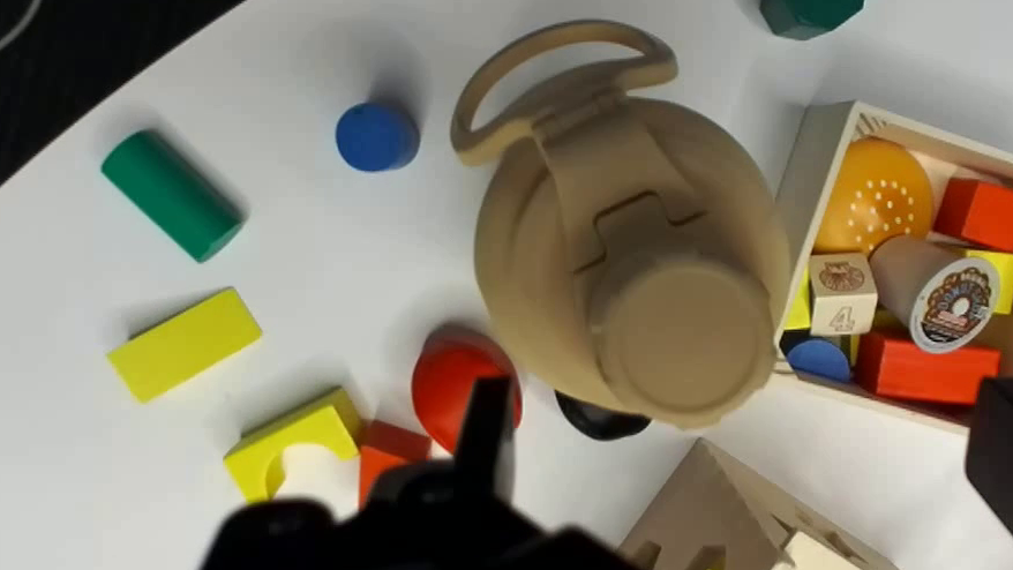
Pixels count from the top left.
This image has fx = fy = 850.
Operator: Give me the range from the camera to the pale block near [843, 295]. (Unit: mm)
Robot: Estimated at 412 millimeters.
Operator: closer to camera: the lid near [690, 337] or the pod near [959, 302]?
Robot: The lid is the nearer one.
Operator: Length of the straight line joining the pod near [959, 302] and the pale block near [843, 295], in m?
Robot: 0.052 meters or so.
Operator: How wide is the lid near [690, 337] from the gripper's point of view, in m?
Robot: I'd estimate 0.038 meters.
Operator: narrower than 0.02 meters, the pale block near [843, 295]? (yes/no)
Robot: no
